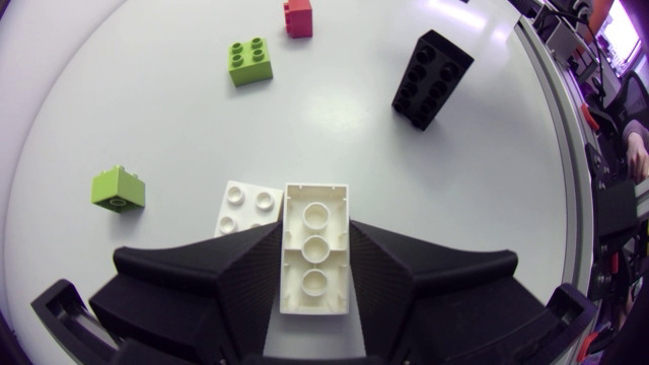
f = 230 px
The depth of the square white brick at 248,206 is 11.3 cm.
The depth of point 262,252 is 7.3 cm.
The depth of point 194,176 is 13.9 cm.
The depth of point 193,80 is 17.2 cm.
